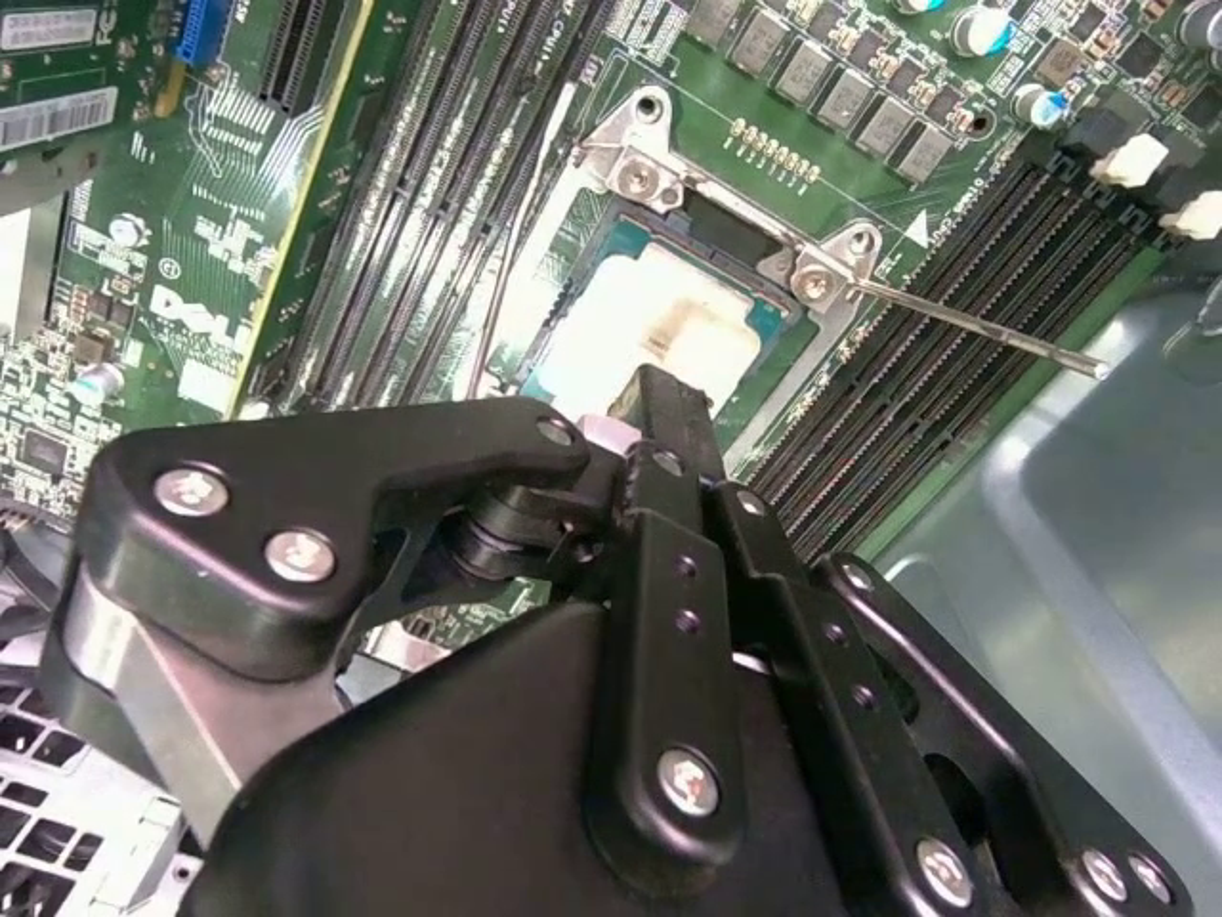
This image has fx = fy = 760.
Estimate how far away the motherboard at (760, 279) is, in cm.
18.4
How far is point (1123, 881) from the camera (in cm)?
8.1
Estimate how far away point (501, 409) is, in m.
0.110
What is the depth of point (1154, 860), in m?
0.086
